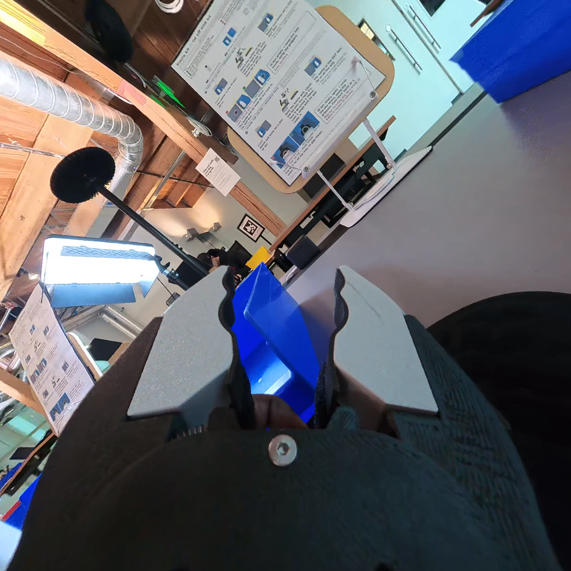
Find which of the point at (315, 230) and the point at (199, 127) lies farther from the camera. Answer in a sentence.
Between the point at (199, 127) and the point at (315, 230), the one that lies farther from the camera is the point at (315, 230).
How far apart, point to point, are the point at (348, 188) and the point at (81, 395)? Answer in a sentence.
Taking depth into account, the point at (348, 188) and the point at (81, 395) are 1.825 metres apart.
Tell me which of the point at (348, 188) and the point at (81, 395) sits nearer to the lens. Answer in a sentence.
Out of the point at (348, 188) and the point at (81, 395), closest to the camera is the point at (81, 395).
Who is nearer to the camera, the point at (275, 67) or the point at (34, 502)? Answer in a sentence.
Of the point at (275, 67) and the point at (34, 502), the one in front from the camera's view is the point at (34, 502).
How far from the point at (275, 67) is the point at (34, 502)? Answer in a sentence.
From the point at (34, 502) to the point at (275, 67) it is 0.710 metres.
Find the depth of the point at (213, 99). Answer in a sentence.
The camera is separated from the point at (213, 99) by 0.571 metres.
